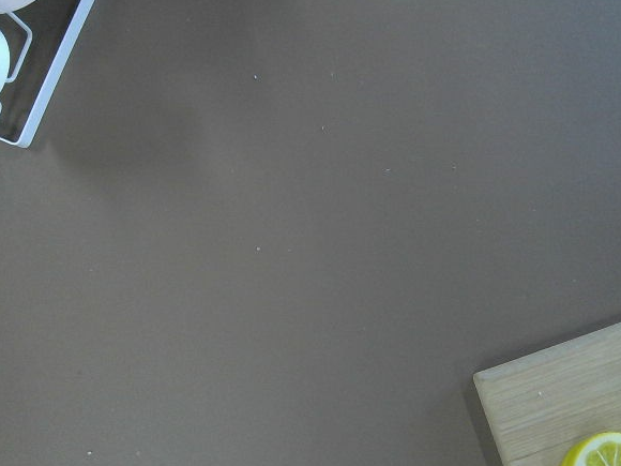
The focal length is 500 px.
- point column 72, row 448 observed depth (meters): 0.39
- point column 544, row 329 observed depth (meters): 0.39
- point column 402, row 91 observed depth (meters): 0.40
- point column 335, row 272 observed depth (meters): 0.39
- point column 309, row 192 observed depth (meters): 0.39
